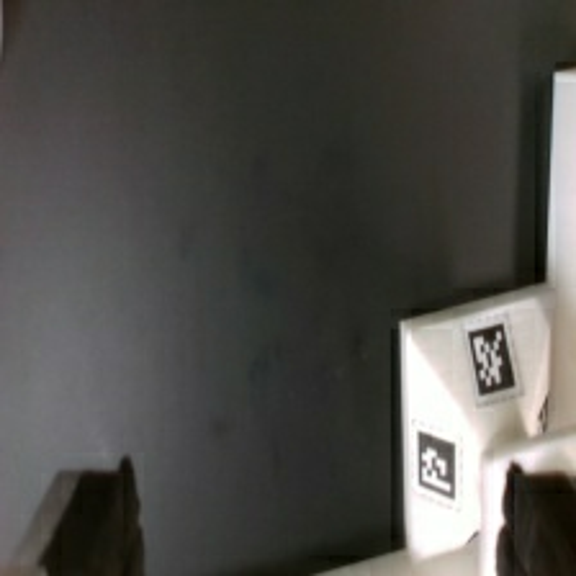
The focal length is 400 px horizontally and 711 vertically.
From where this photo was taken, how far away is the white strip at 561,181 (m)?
0.213m.
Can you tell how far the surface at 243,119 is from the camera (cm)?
20.0cm.
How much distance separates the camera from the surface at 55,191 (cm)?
19.6cm.
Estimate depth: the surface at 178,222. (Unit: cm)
20.5cm.
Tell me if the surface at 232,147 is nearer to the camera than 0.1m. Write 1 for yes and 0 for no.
0
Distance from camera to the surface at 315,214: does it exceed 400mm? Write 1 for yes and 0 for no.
0
